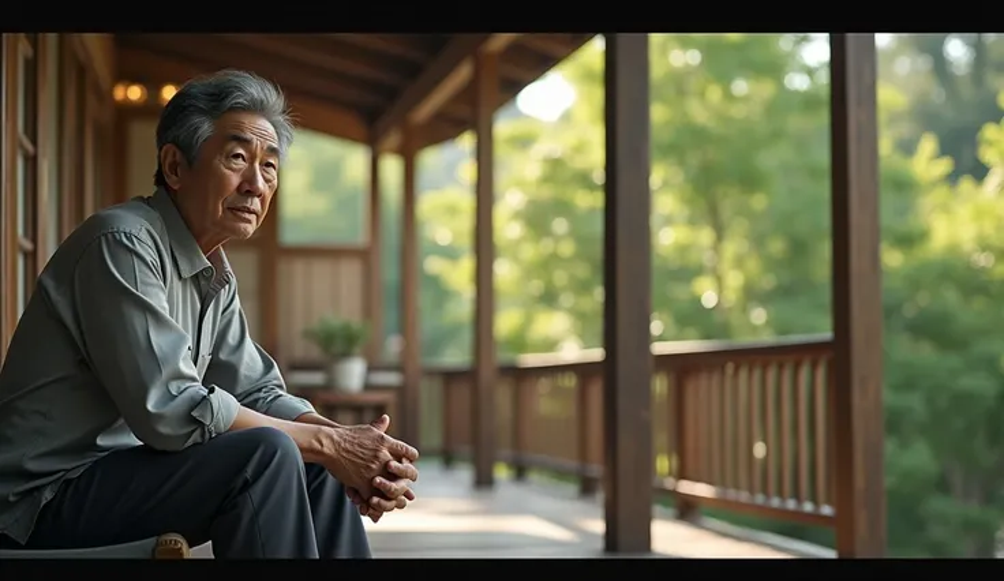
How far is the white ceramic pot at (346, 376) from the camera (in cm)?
939.1
